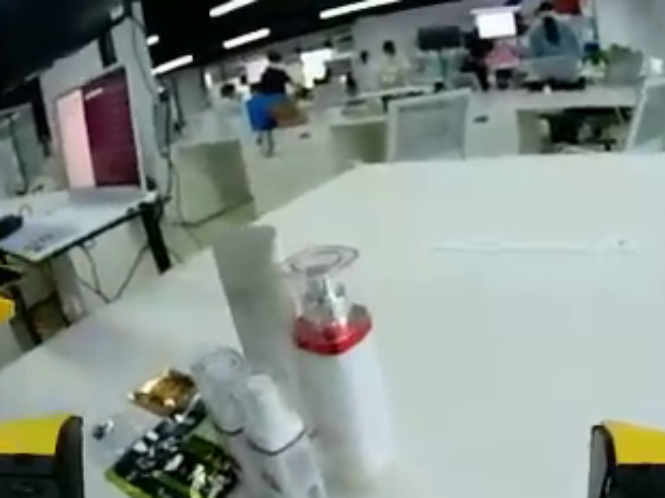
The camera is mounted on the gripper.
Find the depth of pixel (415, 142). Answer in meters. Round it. 2.0 m
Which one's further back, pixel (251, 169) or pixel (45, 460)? pixel (251, 169)
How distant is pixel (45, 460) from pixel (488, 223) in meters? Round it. 0.7 m
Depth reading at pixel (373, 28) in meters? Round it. 5.3 m
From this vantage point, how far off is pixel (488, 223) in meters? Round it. 0.7 m
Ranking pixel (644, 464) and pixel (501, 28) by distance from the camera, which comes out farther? pixel (501, 28)
